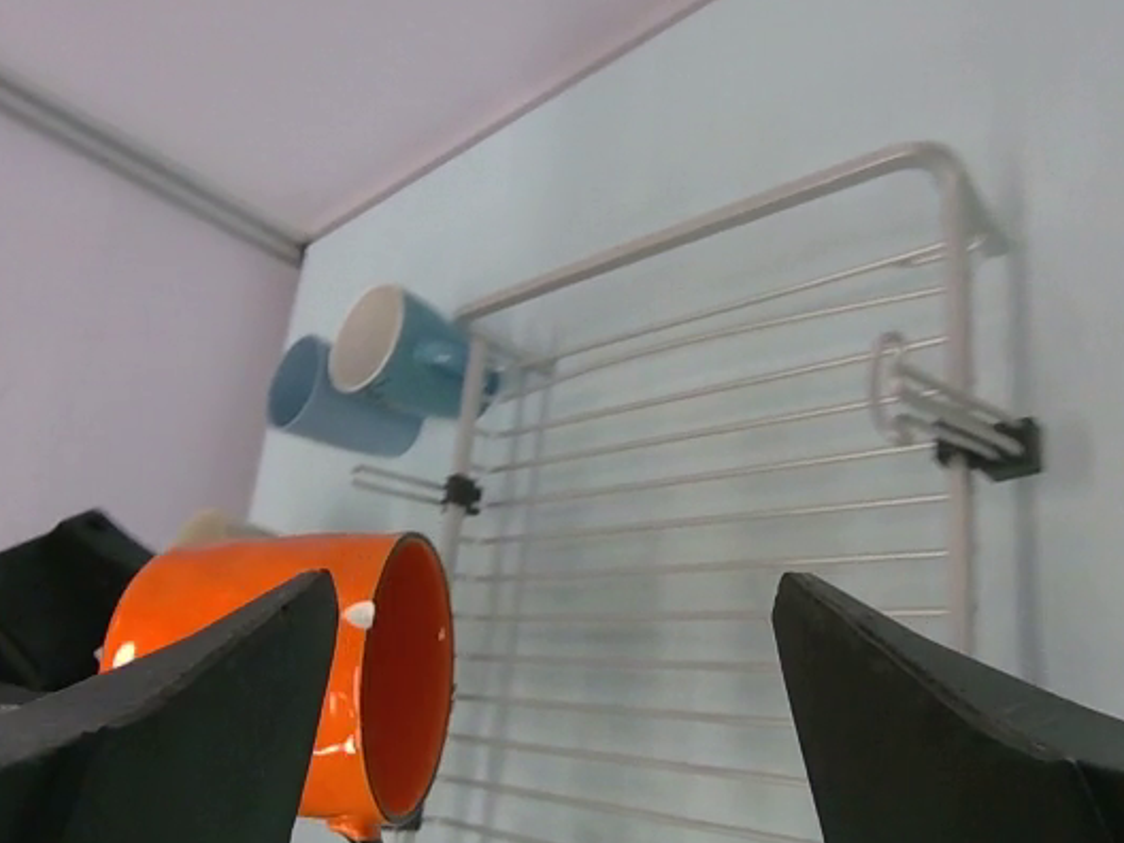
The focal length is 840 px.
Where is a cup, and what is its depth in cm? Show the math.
Location: (322, 414)
Edge pixels: (277, 367), (391, 456)
Apparent span = sqrt((391 - 277)^2 + (456 - 367)^2) = 145 px
True span ≈ 11.2 cm
Distance from the camera = focal length * true span / apparent span = 840 * 11.2 / 145 = 64.9 cm
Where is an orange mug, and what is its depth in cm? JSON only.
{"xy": [388, 695], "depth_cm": 27.2}
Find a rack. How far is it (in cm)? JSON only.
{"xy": [658, 465], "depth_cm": 49.5}
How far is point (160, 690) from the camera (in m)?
0.090
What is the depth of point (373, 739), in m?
0.262
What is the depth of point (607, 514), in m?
0.513
